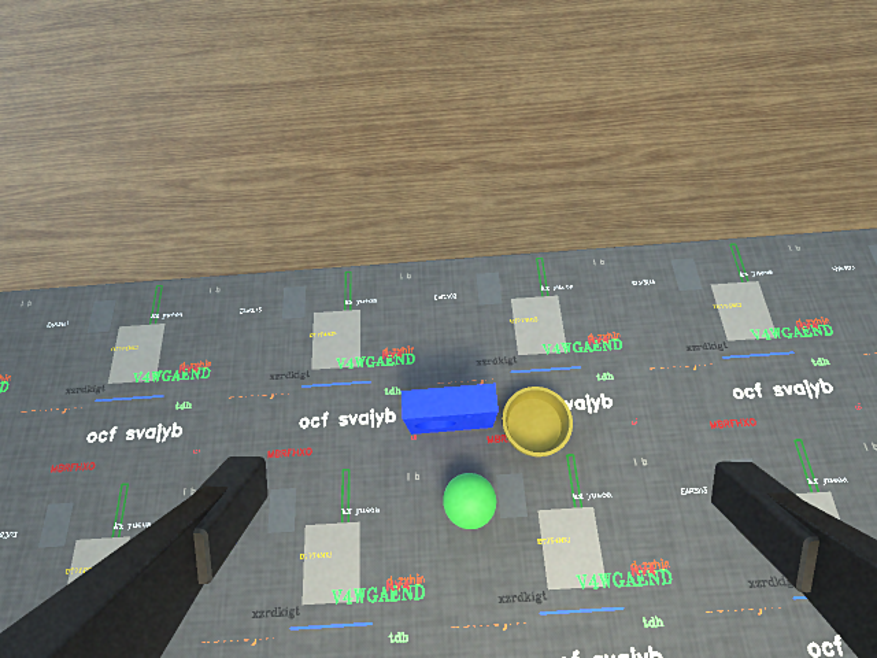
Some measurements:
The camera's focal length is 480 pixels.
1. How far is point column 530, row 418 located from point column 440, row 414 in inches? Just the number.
4.1
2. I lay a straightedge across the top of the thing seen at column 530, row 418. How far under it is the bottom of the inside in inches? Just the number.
0.7
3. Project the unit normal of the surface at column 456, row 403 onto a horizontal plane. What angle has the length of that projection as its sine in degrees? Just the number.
0
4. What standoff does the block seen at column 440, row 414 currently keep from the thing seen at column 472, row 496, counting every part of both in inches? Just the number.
1.5
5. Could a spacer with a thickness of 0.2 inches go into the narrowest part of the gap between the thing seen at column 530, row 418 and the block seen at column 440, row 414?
Yep.
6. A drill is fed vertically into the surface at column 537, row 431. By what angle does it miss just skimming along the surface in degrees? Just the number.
90
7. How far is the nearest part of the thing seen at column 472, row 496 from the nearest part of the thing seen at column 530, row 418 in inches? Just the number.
1.4
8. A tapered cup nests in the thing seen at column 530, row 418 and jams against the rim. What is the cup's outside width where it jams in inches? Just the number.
2.1
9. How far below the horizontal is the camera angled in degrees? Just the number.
68
